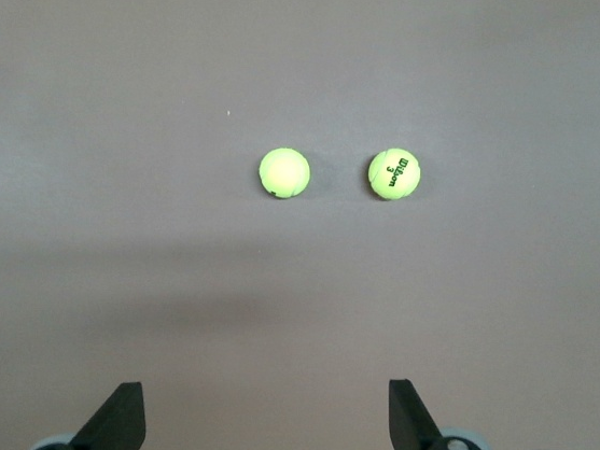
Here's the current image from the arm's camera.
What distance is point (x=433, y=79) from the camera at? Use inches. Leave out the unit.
23.5
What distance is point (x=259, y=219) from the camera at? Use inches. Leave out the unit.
23.7
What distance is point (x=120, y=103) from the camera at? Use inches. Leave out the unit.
23.0
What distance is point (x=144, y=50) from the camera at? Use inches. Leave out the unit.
22.9
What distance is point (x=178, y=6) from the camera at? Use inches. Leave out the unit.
22.8
